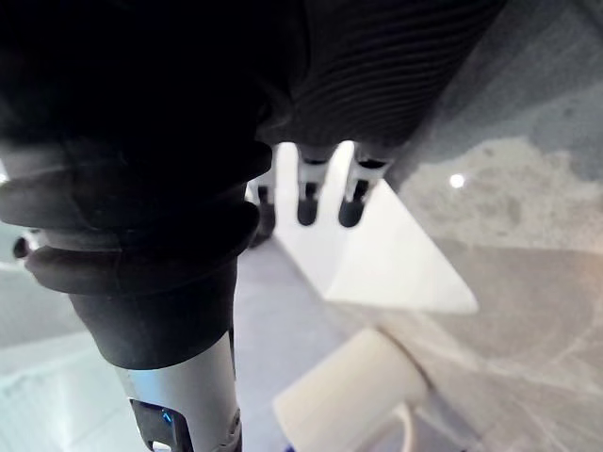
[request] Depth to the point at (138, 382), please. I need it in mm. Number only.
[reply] 67
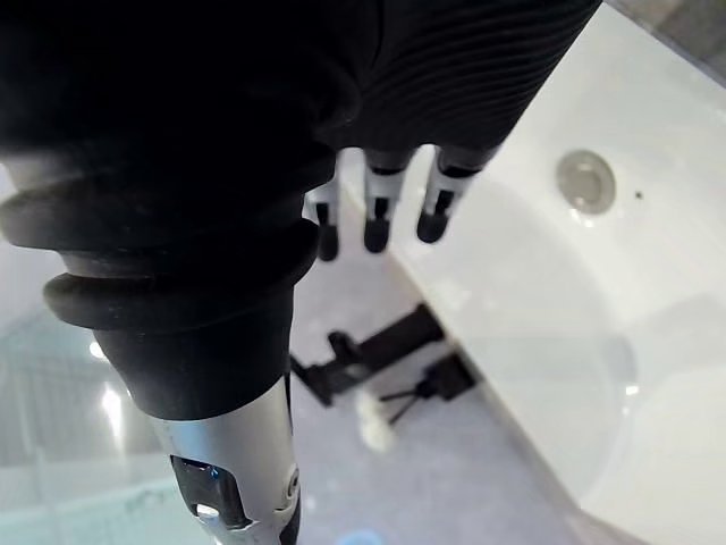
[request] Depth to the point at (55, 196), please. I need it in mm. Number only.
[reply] 45
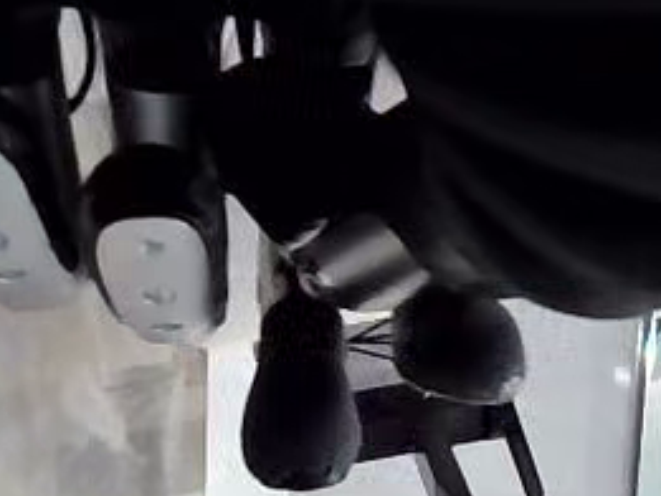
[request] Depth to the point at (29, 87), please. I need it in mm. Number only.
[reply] 87
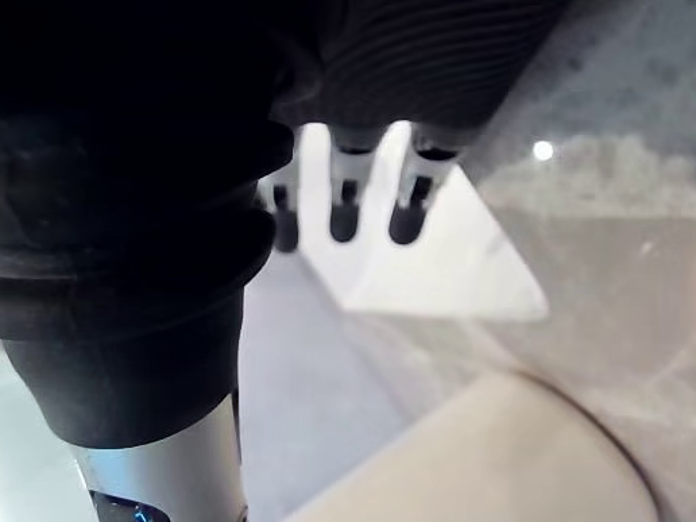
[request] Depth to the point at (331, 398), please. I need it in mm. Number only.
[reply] 520
